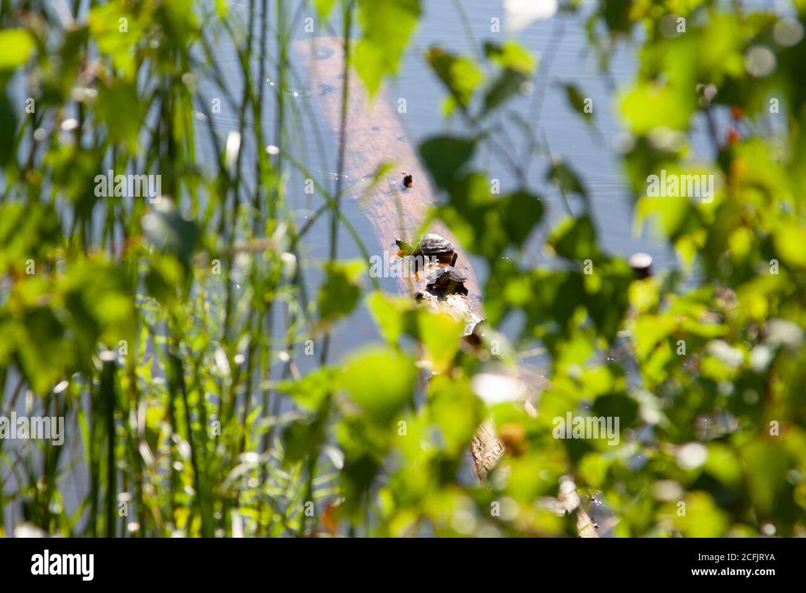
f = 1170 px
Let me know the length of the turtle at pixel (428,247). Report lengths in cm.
19.9 centimeters
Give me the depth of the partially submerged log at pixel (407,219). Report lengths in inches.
176.7 inches
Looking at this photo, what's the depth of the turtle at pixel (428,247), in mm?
4158 millimeters
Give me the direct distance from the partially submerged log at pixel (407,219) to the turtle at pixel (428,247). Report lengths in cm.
36.1 centimeters
